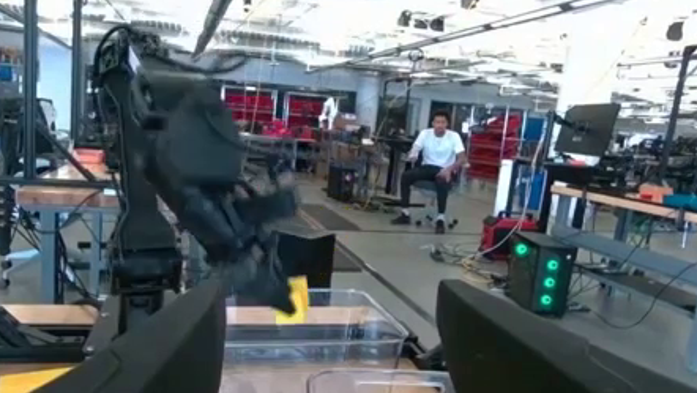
Which is further off, the point at <309, 119> or the point at <231, 210>? the point at <309, 119>
Work out how far the point at <309, 119> is from the point at <500, 117>. 1.99 m
Please compare the point at <11, 351> and the point at <492, 133> and say which is nearer to the camera. the point at <11, 351>
I'd like to know the distance between the point at <639, 183> and the point at <242, 41>. 3.75 m
How much distance separates the camera from the point at <639, 183>? 3.65 m
The point at <231, 210> to the point at <11, 351>, how far? 0.37 m
